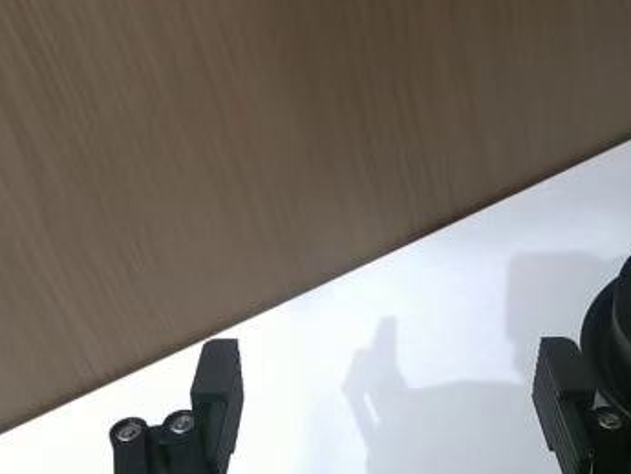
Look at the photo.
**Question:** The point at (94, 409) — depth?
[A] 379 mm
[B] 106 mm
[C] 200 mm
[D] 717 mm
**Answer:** A

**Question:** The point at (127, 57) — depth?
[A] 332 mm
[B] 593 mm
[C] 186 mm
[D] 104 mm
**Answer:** A

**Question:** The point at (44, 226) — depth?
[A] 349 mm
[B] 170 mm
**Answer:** A

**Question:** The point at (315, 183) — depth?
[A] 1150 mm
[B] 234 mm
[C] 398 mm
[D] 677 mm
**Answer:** C

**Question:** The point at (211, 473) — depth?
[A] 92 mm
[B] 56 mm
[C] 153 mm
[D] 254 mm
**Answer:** C

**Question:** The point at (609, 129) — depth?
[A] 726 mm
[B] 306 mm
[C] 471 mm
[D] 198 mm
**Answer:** C

